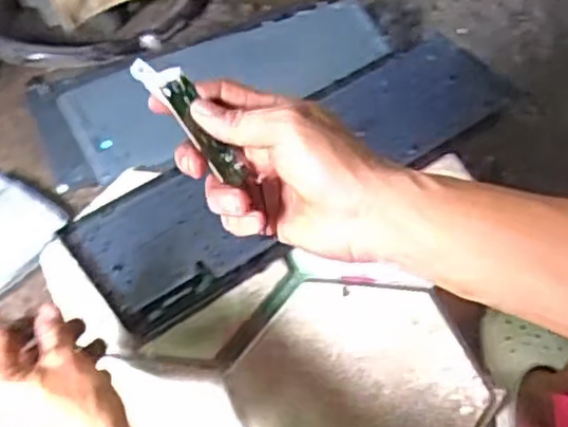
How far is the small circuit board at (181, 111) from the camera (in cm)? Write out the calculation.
Edge pixels: (138, 57), (245, 186)
Actual size ≈ 9.8 cm
Size in the image = √((245 − 138)² + (186 − 57)²) = 168 px
Focal length ≈ 720 px
Depth = focal length × actual size ÷ size in the image = 720 × 9.8 ÷ 168 = 42.0 cm
